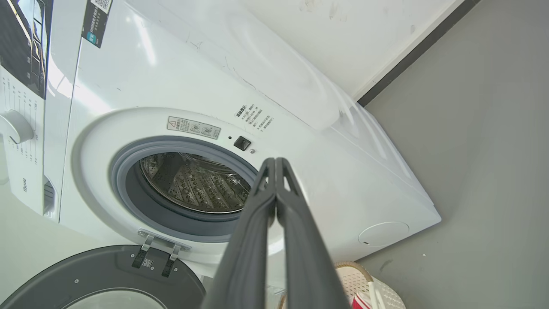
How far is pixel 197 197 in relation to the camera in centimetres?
74.6

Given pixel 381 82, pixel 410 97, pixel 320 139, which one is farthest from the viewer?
pixel 381 82

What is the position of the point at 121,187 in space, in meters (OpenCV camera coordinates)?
(-0.316, 0.075, 0.433)

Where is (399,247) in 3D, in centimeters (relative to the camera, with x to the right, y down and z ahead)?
(31.8, 24.2, 52.3)

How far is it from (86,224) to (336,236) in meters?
0.61

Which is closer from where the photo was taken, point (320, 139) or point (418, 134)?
point (320, 139)

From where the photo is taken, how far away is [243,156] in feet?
1.22

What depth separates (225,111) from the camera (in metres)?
0.29

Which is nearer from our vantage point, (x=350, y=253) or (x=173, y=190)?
(x=350, y=253)

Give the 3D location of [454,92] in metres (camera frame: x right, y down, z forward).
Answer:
(0.529, -0.172, 0.599)

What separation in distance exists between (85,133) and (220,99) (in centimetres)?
24.7

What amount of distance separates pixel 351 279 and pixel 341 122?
37.3 centimetres

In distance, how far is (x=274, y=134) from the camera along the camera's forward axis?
31.6 cm

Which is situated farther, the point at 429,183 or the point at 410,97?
the point at 410,97

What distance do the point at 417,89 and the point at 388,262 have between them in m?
0.57

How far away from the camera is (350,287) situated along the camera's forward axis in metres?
0.52

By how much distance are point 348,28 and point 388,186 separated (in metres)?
0.61

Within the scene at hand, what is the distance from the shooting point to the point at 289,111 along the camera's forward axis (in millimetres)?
298

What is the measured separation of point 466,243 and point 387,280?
0.20 m

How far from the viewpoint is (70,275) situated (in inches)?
16.97

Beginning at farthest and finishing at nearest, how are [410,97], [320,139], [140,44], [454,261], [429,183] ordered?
[410,97] → [429,183] → [454,261] → [320,139] → [140,44]

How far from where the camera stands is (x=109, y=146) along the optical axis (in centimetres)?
36.5

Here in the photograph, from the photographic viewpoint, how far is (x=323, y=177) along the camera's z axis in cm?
37.0
